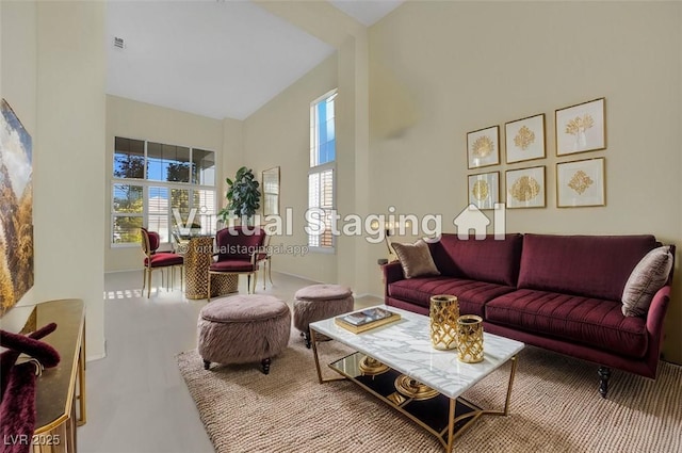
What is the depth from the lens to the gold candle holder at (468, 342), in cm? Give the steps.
Edge pixels: (470, 314), (470, 363)
Actual size parallel to the image plane ≈ 23.2 cm
Size in pixels = 363 − 314 = 49 px
Focal length ≈ 290 px
Depth = focal length × actual size / size in pixels = 290 × 23.2 / 49 = 137.3 cm
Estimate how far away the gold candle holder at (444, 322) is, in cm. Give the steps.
Edge pixels: (444, 294), (444, 350)
Actual size parallel to the image plane ≈ 29.2 cm
Size in pixels = 350 − 294 = 56 px
Depth = focal length × actual size / size in pixels = 290 × 29.2 / 56 = 151.2 cm
